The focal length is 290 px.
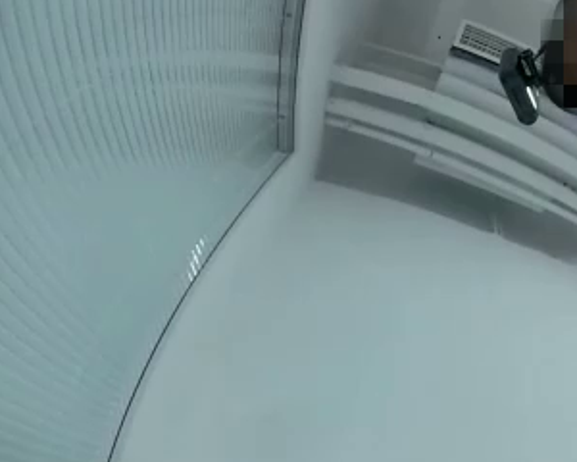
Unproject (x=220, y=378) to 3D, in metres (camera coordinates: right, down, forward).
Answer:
(-0.255, 0.465, 0.933)

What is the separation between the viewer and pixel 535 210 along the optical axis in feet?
5.051

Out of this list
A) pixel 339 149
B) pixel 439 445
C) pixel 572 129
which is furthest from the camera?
pixel 339 149

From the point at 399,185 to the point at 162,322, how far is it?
1.379m

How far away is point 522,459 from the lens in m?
0.563

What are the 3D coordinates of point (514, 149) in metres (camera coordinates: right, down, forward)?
(1.116, -0.529, 1.282)

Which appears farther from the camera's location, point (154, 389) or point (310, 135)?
point (310, 135)

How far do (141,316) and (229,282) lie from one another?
41.4 centimetres

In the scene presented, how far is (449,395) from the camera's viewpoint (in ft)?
2.585

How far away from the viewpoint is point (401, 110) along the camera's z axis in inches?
57.90

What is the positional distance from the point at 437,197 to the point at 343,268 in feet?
2.622

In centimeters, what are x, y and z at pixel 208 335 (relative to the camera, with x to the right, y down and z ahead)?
(-27.9, 32.8, 97.4)

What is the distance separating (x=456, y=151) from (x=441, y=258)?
1.976ft

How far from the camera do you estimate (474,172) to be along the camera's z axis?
1.432m

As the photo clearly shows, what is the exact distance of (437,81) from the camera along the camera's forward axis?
129.4 centimetres

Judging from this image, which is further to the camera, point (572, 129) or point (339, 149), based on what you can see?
point (339, 149)

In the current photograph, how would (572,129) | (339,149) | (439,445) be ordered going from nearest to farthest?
1. (439,445)
2. (572,129)
3. (339,149)

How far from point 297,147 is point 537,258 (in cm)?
140.3

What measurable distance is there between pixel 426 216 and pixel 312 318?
0.852 meters

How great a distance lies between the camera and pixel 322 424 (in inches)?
30.96

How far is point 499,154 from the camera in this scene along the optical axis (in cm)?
128.4

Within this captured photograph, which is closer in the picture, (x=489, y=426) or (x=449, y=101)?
(x=489, y=426)

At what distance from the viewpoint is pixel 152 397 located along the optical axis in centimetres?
69.8
